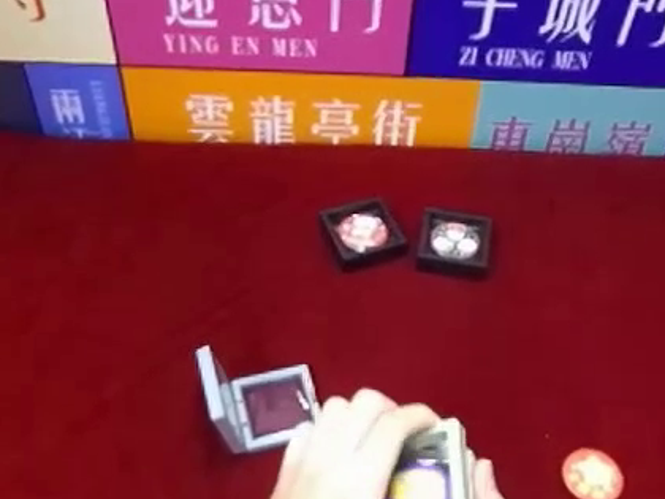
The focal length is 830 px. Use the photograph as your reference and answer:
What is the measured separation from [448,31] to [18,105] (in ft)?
1.59

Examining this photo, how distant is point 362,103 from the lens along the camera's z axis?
93.3 centimetres

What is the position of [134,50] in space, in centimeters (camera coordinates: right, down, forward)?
(-21.0, -20.9, 89.3)

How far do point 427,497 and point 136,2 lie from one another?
599mm

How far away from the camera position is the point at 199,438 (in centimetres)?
69.0

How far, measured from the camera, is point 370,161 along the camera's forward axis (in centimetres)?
94.3

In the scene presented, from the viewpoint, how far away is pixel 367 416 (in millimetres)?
466

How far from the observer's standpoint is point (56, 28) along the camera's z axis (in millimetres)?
873

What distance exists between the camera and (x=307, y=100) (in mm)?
932

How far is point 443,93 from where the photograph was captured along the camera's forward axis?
0.92m

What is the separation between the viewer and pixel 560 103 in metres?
0.94

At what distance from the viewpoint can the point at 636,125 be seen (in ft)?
3.12

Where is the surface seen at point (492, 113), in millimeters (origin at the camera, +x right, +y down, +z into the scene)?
(178, -150, 942)

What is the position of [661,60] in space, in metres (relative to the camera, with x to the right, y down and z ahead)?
(0.341, -0.194, 0.885)
